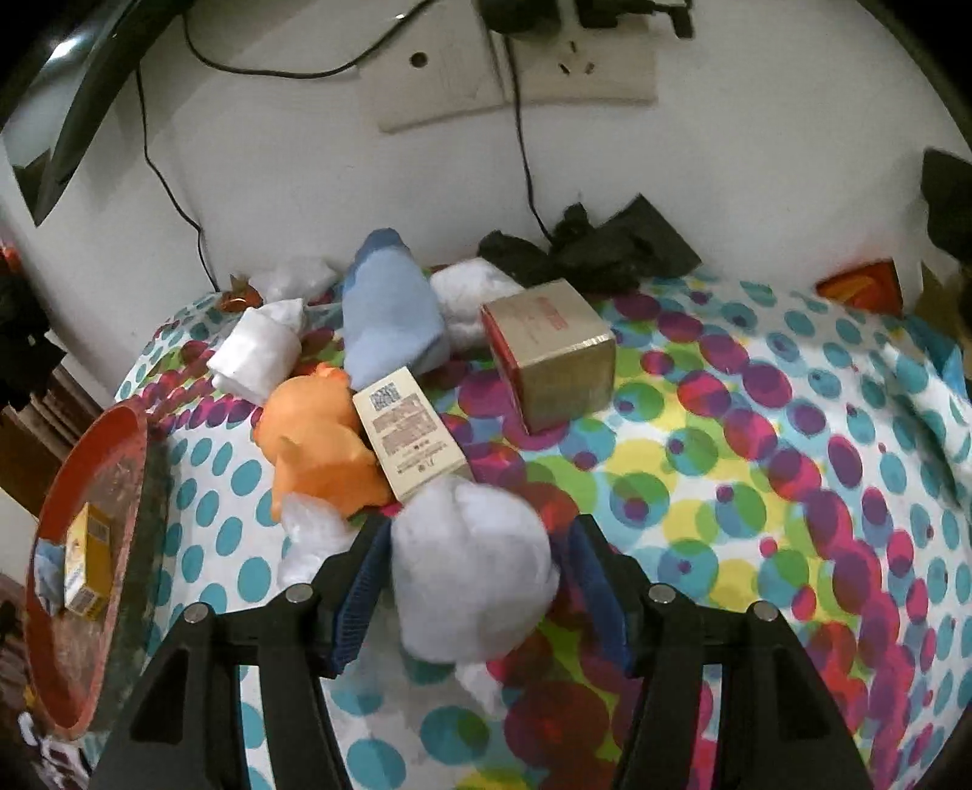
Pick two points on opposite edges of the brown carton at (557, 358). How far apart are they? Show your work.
True size ≈ 6.0 cm
Edge pixels: (532, 288), (578, 416)
Apparent size = √((578 - 532)² + (416 - 288)²) = 136 px
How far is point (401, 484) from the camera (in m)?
0.131
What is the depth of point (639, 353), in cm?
18.0
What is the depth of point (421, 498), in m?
0.116
